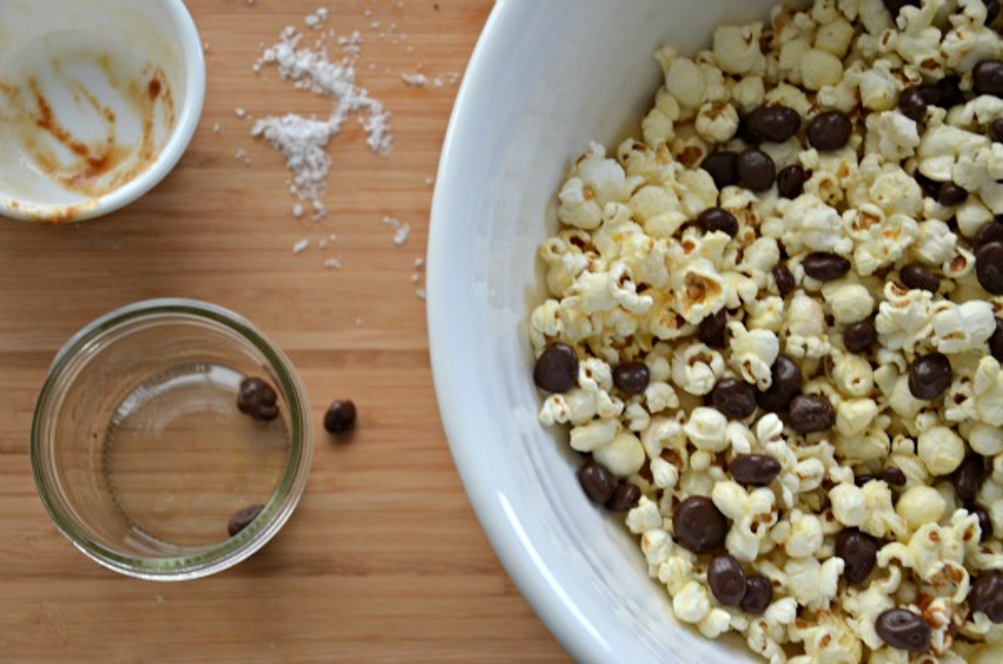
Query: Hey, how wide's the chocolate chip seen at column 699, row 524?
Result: Maybe 0.013 metres.
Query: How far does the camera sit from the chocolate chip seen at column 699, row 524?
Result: That's 0.454 metres.
